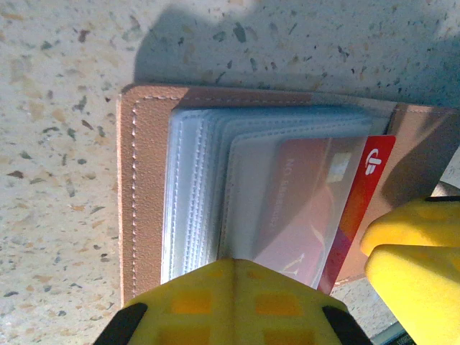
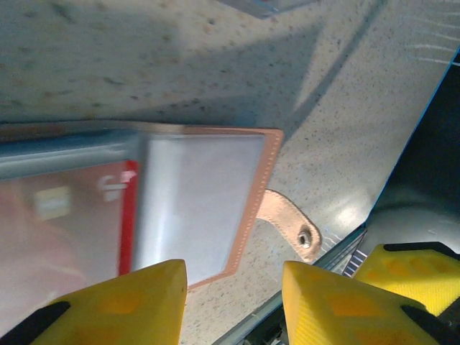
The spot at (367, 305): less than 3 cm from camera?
Nope
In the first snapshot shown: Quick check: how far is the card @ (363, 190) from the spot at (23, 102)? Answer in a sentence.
The actual distance between the card @ (363, 190) and the spot at (23, 102) is close to 11.1 cm.
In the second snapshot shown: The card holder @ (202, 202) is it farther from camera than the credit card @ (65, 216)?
Yep
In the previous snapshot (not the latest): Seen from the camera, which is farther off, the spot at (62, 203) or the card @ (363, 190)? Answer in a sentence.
Comparing how far the spot at (62, 203) and the card @ (363, 190) are from the camera, the farther is the card @ (363, 190).
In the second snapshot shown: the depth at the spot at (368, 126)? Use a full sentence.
The camera's distance to the spot at (368, 126) comes out to 30.6 cm.
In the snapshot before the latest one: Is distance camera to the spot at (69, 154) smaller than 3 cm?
Nope
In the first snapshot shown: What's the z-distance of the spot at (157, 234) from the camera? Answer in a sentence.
From where the picture was taken, the spot at (157, 234) is about 8.4 cm away.
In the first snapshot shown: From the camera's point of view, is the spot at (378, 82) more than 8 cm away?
Yep
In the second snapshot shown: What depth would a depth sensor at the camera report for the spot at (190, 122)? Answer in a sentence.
From the lens, the spot at (190, 122) is about 12.6 cm away.
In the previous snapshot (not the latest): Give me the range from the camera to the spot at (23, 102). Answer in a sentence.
The range from the camera to the spot at (23, 102) is 5.7 cm.
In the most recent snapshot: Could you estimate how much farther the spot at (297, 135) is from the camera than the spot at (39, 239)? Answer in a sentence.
Behind the spot at (39, 239), at a greater camera distance, sits the spot at (297, 135), by 11.4 cm.
